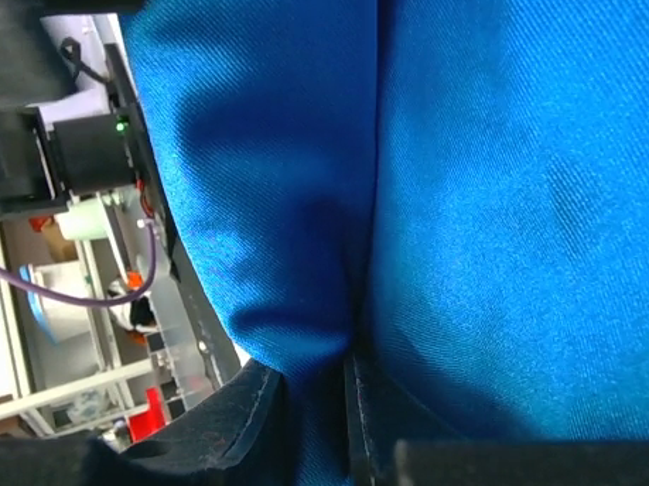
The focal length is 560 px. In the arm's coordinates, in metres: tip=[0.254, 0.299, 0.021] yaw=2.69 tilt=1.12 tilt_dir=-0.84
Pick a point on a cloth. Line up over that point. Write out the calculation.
Cloth: at (491, 150)
Spot straight below the gripper: (334, 336)
Gap right in the picture ≈ 0.044 m
Gap up in the picture ≈ 0.063 m
Picture right, in the arm's axes = (cos(yaw), sin(yaw)) = (cos(2.69), sin(2.69)) = (-0.900, 0.436)
Picture up, in the arm's axes = (-sin(yaw), cos(yaw)) = (-0.436, -0.900)
Move = gap right * picture right + gap up * picture up = 0.044 * (-0.900, 0.436) + 0.063 * (-0.436, -0.900) = (-0.067, -0.038) m
New position = tip + move = (0.254, 0.299) + (-0.067, -0.038) = (0.187, 0.261) m
Length of the move = sqrt((-0.067)^2 + (-0.038)^2) = 0.077 m
Lined up to begin with (within 0.02 m)? 0.077 >= 0.02, so no
